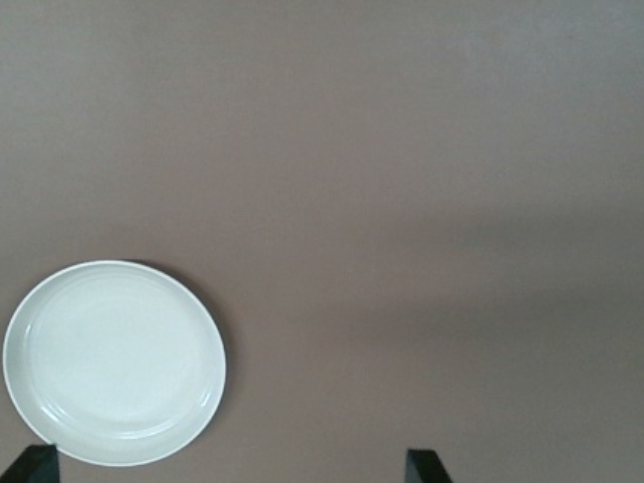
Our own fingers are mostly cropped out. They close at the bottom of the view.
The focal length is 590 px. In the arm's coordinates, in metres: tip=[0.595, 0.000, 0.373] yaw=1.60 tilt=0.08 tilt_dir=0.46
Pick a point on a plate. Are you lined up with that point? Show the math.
Plate: pixel (111, 352)
Where the gripper would land: (246, 236)
Gap right in the picture ≈ -0.128 m
Gap up in the picture ≈ -0.106 m
Picture right, in the arm's axes = (cos(yaw), sin(yaw)) = (cos(1.60), sin(1.60)) = (-0.029, 1.000)
Picture up, in the arm's axes = (-sin(yaw), cos(yaw)) = (-1.000, -0.029)
Move = gap right × picture right + gap up × picture up = -0.128 × (-0.029, 1.000) + (-0.106) × (-1.000, -0.029) = (0.110, -0.125) m
Goal = tip + move = (0.595, 0.000) + (0.110, -0.125) = (0.705, -0.125) m
Length of the move = √(0.110² + (-0.125)²) = 0.167 m
Lined up (within 0.02 m)? 0.167 ≥ 0.02, so no
